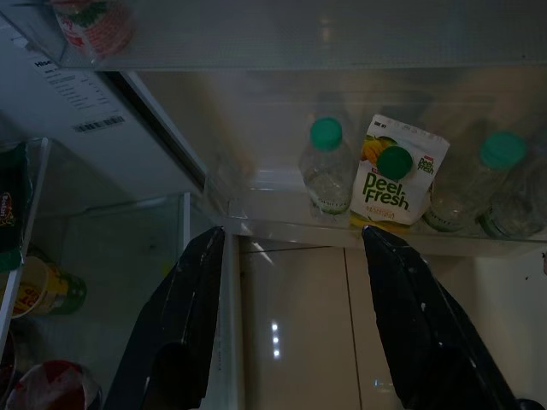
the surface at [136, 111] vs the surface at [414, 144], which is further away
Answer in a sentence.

I'd go with the surface at [136, 111].

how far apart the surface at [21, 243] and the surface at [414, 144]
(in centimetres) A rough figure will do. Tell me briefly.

About 45 cm, straight-line.

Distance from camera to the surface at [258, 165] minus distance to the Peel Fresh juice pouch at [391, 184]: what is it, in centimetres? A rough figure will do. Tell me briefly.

Looks like 22 cm.

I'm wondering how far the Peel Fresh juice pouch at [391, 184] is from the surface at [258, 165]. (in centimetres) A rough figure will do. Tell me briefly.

About 27 cm.

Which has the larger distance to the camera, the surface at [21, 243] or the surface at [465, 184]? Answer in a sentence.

The surface at [21, 243] is further away.

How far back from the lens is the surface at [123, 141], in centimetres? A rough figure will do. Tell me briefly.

About 46 cm.

